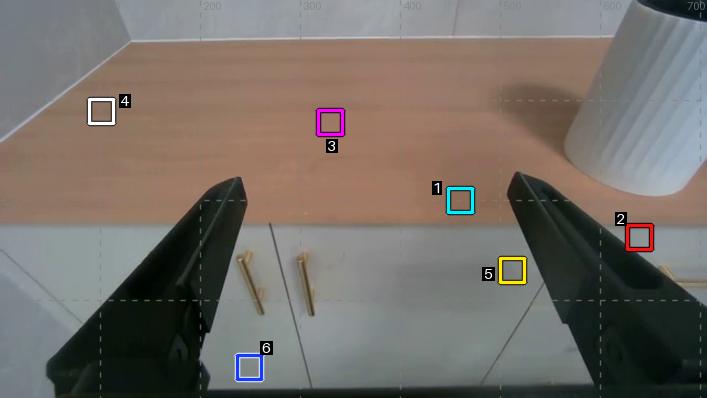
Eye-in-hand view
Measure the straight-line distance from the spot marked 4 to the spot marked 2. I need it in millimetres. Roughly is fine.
830 mm
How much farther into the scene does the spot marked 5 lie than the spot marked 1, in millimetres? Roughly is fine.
83 mm
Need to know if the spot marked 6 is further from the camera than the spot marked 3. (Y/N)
Y
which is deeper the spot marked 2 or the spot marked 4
the spot marked 4
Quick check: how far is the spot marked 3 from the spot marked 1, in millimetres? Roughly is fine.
244 mm
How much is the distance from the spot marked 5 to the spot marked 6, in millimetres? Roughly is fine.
596 mm
